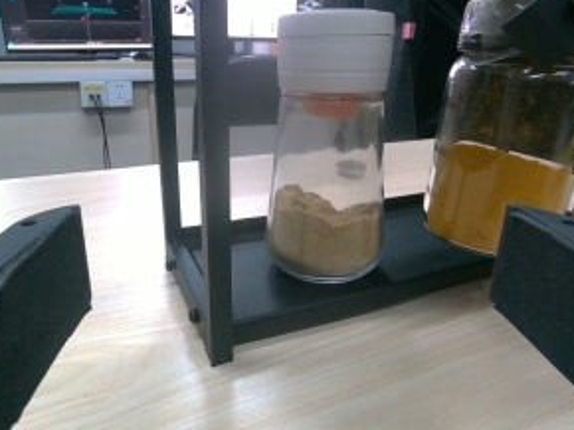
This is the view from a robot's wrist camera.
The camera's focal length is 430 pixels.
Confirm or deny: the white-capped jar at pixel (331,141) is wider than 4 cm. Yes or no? Yes.
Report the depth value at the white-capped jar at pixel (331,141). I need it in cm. 25.1 cm.
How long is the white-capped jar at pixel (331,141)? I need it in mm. 155 mm.
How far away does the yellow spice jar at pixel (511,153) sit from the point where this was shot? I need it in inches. 8.7 in.
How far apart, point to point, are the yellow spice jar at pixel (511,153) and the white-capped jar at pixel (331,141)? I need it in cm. 9.3 cm.
